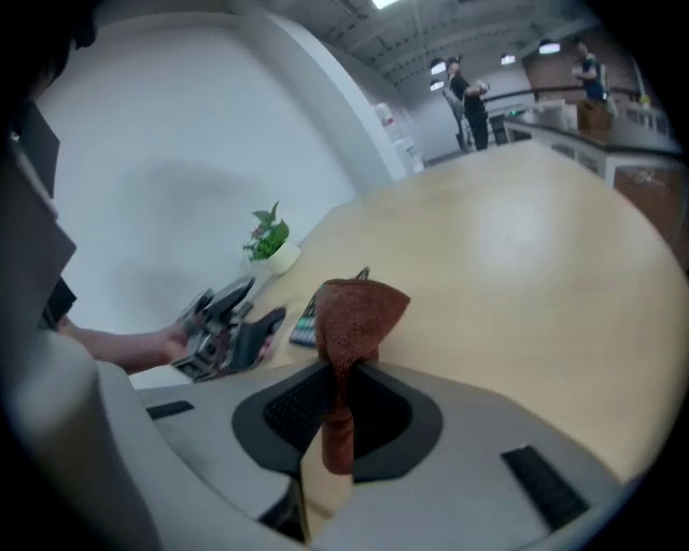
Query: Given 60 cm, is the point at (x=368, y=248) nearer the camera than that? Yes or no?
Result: yes
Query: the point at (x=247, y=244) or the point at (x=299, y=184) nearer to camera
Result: the point at (x=247, y=244)
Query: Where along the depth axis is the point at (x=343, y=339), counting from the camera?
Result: approx. 9.4 cm
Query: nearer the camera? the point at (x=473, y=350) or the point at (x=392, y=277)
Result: the point at (x=473, y=350)
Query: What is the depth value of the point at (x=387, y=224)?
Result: approx. 39.0 cm
